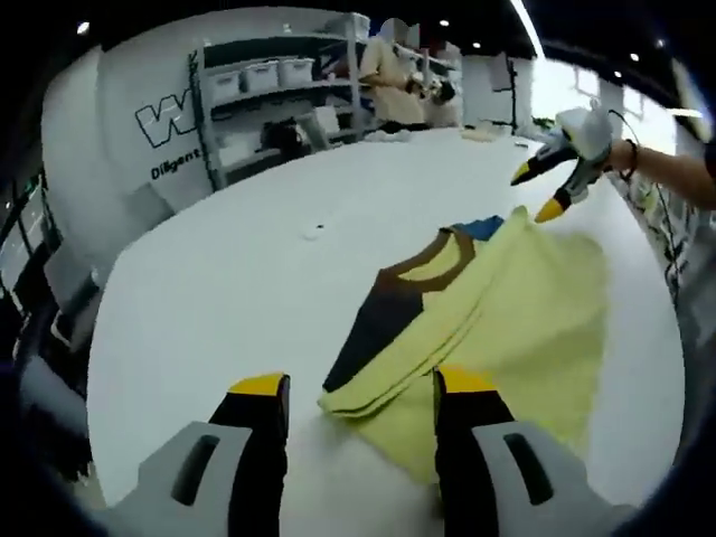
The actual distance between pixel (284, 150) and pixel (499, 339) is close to 2.064 meters.
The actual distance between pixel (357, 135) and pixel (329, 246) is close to 2.403 meters.
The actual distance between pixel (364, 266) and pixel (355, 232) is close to 0.083 meters.
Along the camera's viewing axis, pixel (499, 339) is 0.163 meters out.
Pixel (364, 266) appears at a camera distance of 0.267 meters.
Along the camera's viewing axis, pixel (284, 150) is 1.759 meters out.
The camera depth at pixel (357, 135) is 2.268 meters.
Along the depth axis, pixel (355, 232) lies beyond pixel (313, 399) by 0.180 meters.
